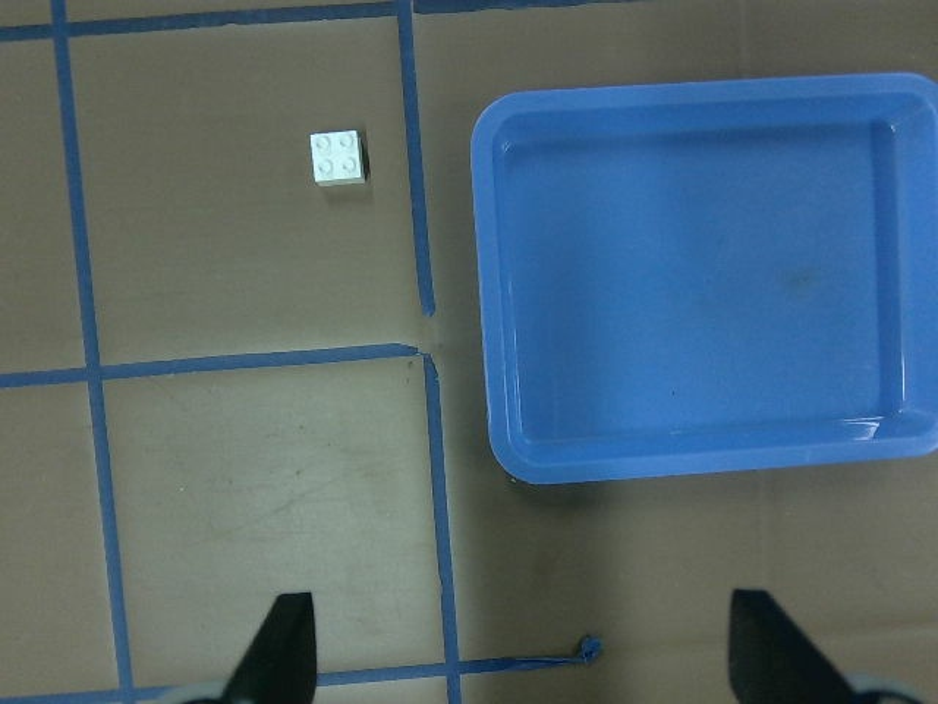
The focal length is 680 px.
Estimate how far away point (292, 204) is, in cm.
48.9
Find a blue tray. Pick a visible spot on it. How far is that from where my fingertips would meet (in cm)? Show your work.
Where the fingertips would meet: at (525, 598), depth ≈ 16.0 cm
Blue tray: at (708, 255), depth ≈ 49.2 cm
Ahead = object depth − fingertip depth = 49.2 − 16.0 = 33.2 cm
Right of the fingertips ≈ 15.7 cm
Down from the fingertips ≈ -12.7 cm
Total distance = √(ahead² + right² + down²) = √(33.2² + 15.7² + (-12.7)²) = 38.9 cm
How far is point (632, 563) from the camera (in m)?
0.507
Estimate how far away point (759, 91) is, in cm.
45.9
